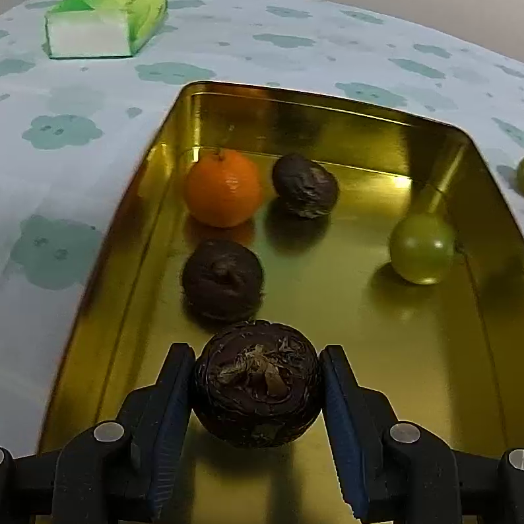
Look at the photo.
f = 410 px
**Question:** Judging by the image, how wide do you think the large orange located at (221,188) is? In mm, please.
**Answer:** The large orange located at (221,188): about 38 mm.

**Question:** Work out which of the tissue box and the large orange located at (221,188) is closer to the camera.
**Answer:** The large orange, I think.

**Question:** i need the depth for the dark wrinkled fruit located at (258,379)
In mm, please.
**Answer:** Close to 100 mm.

